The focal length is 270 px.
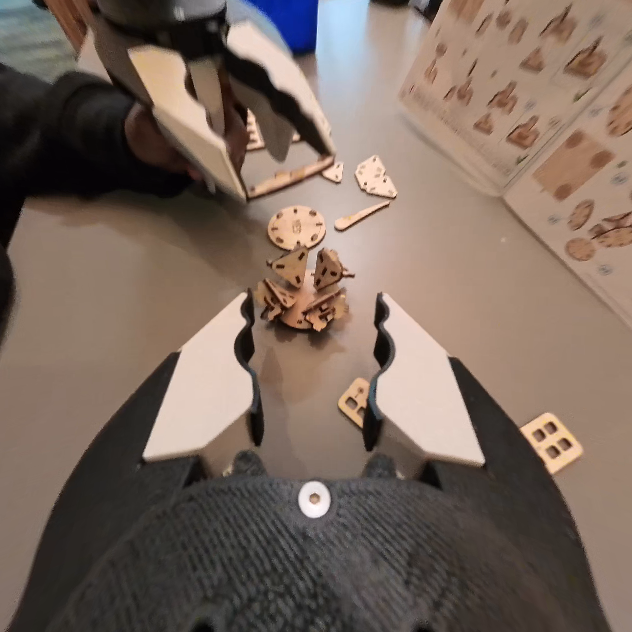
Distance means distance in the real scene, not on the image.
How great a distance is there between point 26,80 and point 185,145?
0.27 m

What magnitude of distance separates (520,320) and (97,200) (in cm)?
40.0

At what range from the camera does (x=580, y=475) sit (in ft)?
0.49

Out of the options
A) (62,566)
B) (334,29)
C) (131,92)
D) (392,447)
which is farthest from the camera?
(334,29)

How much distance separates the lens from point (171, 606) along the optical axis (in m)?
0.04

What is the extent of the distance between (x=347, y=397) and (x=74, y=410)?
0.590 feet

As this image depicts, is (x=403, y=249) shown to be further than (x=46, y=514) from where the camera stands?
Yes

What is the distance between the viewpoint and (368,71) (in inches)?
14.94

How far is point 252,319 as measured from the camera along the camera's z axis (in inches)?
5.24

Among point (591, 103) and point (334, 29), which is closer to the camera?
point (591, 103)

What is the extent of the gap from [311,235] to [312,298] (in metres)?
0.07

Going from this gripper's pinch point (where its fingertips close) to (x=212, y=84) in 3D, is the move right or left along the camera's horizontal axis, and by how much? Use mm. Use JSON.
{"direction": "left", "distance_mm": 69}

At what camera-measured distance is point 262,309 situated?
0.675 feet

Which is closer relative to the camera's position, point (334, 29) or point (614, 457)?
point (614, 457)

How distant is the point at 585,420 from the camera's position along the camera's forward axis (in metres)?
0.16

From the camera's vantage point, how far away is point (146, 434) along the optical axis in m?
0.07

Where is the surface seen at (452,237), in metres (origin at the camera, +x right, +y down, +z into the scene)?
(0.121, -0.069, 0.234)

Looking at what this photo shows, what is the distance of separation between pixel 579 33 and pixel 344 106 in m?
0.22

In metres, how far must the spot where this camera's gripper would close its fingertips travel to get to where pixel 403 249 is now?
0.12

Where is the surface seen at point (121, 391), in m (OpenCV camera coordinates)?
(-0.132, 0.051, 0.180)

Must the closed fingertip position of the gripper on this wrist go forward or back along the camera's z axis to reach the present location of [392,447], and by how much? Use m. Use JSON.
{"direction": "back", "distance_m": 0.083}

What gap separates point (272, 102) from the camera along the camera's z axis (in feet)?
0.52

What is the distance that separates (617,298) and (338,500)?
261 mm

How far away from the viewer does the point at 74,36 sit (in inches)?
50.23

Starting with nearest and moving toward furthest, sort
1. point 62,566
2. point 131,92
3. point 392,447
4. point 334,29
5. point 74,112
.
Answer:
point 62,566 → point 392,447 → point 131,92 → point 74,112 → point 334,29

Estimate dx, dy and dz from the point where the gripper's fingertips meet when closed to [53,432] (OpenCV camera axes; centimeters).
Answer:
(-16.7, 8.9, 1.6)

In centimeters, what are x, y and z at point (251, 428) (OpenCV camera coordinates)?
(-1.7, 3.1, 7.2)
